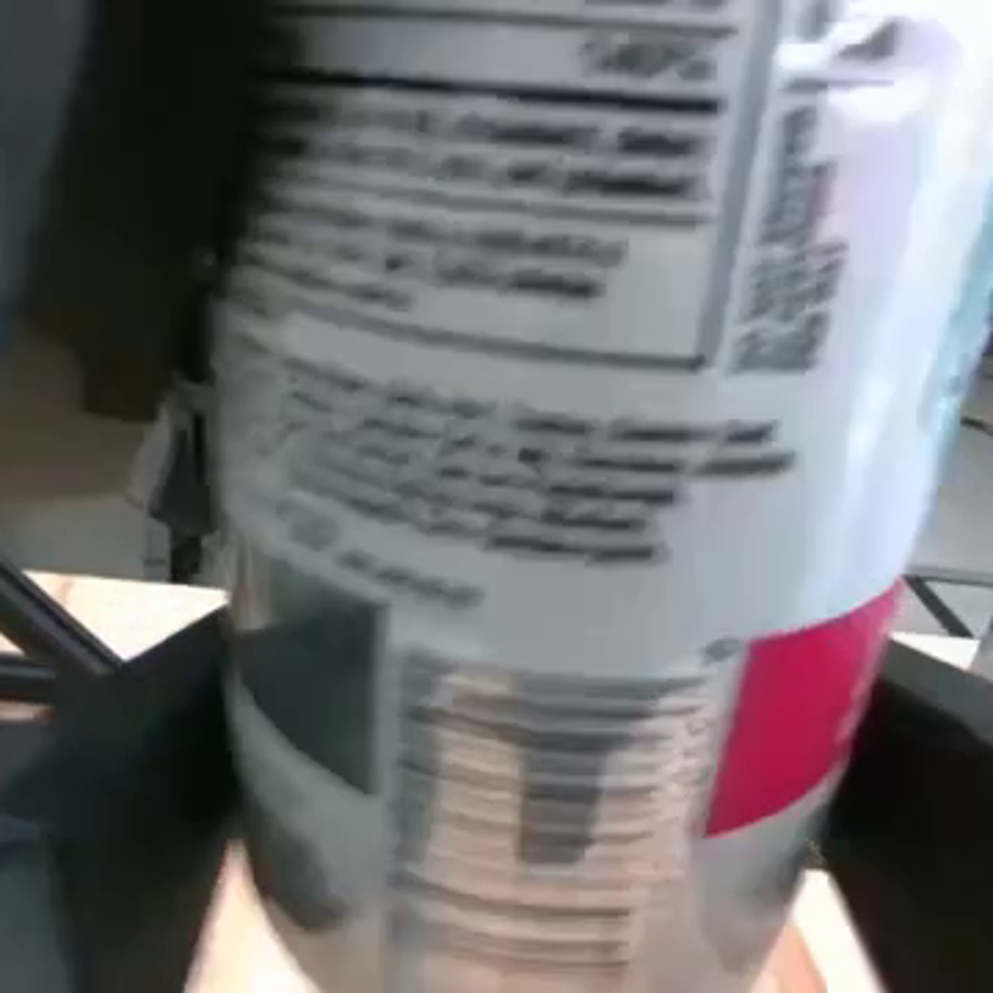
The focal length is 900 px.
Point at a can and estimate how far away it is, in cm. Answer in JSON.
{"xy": [602, 313], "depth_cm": 5.1}
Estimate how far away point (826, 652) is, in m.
0.064
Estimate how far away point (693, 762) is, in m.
0.064
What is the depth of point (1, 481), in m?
0.076
